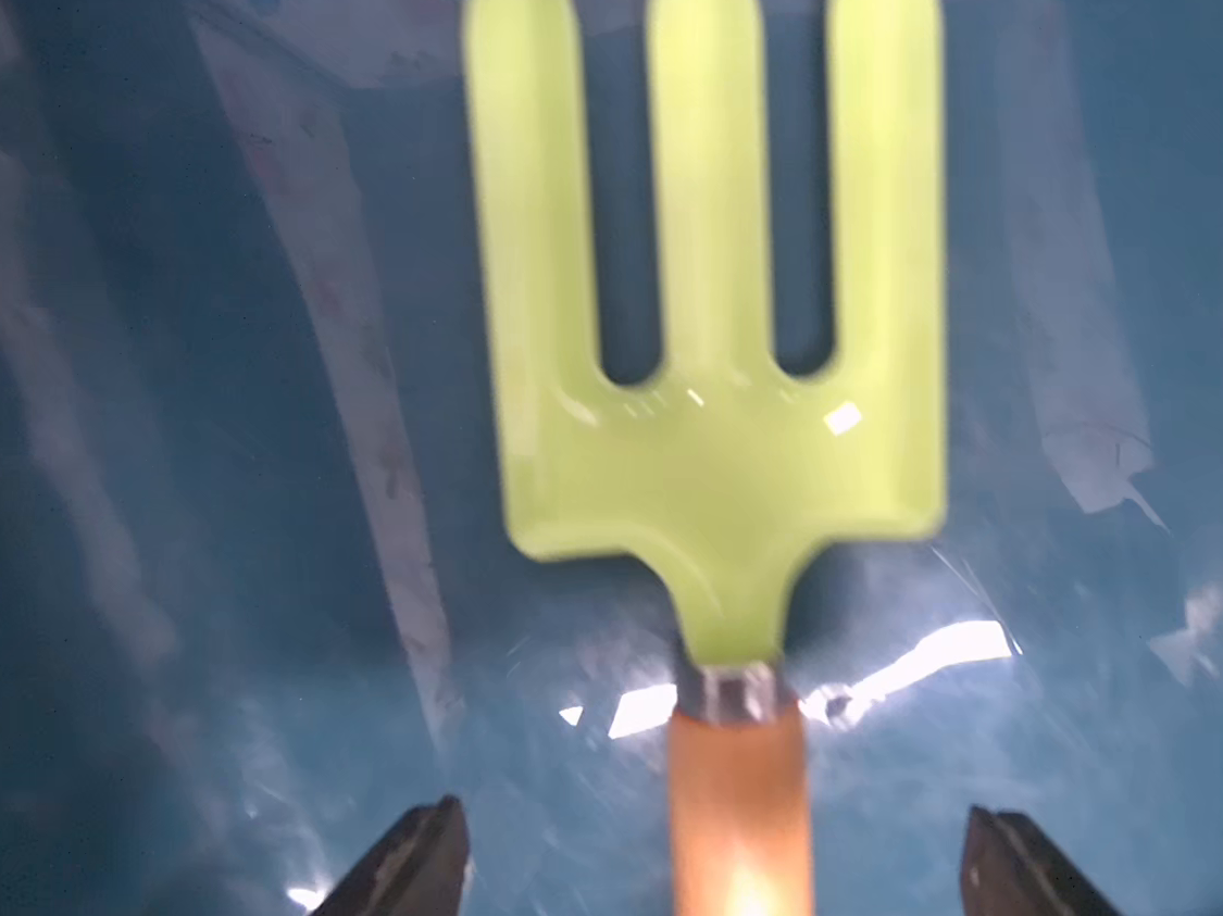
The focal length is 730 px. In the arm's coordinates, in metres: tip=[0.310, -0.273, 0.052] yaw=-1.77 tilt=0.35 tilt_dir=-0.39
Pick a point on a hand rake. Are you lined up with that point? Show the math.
Hand rake: at (711, 458)
Going straight down, the gripper lands at: (700, 755)
Error right in the image: about 0.003 m
Error up in the image: about 0.041 m
Image right, in the arm's axes = (cos(yaw), sin(yaw)) = (cos(-1.77), sin(-1.77)) = (-0.198, -0.980)
Image up, in the arm's axes = (-sin(yaw), cos(yaw)) = (0.980, -0.198)
Move = error right * image right + error up * image up = 0.003 * (-0.198, -0.980) + 0.041 * (0.980, -0.198) = (0.040, -0.011) m
New position = tip + move = (0.310, -0.273) + (0.040, -0.011) = (0.350, -0.284) m
Distance to move = sqrt(0.040^2 + (-0.011)^2) = 0.041 m
Lined up (within 0.02 m)? 0.041 >= 0.02, so no
